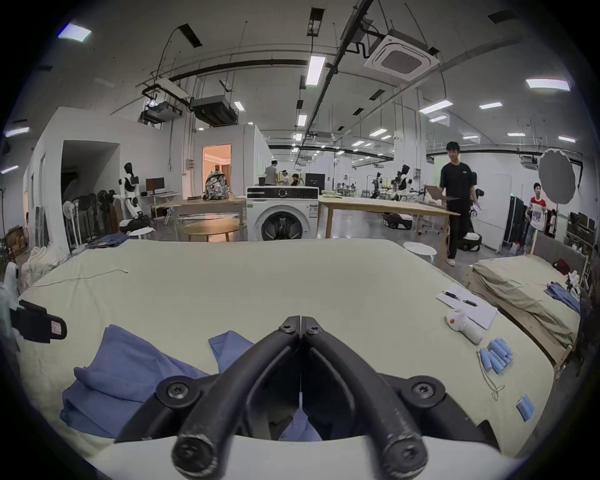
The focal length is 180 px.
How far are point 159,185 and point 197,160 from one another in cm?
183.8

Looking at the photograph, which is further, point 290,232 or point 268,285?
point 290,232

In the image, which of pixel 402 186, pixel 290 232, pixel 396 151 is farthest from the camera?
pixel 396 151

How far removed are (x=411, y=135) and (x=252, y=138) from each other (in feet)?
19.149

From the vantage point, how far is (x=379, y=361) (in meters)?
0.271

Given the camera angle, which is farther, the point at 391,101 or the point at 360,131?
the point at 360,131

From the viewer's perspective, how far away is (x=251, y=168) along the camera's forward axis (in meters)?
5.848

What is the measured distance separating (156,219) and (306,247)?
532.4 centimetres

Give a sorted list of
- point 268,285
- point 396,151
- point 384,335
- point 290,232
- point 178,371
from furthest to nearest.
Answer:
1. point 396,151
2. point 290,232
3. point 268,285
4. point 384,335
5. point 178,371

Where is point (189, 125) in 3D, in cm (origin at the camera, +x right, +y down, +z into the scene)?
(-390.7, -404.0, 460.9)

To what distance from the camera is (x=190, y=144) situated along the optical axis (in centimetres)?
499.7

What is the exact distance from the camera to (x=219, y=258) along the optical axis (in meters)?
0.711

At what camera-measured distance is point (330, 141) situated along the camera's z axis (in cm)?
764.6

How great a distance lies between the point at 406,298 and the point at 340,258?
33.8 cm

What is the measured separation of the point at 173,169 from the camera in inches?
186.53

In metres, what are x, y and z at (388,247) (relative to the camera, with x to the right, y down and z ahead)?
(0.484, 0.040, 0.898)

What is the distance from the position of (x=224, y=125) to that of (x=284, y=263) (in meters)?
6.749

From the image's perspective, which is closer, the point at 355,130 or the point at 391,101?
the point at 391,101

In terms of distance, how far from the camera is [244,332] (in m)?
0.343

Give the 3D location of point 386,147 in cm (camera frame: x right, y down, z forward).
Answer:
(407.1, -433.5, 698.4)

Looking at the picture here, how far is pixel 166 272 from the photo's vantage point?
54.6 cm

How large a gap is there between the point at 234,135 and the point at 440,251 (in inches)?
269.84

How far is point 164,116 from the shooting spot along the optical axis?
3.660 m
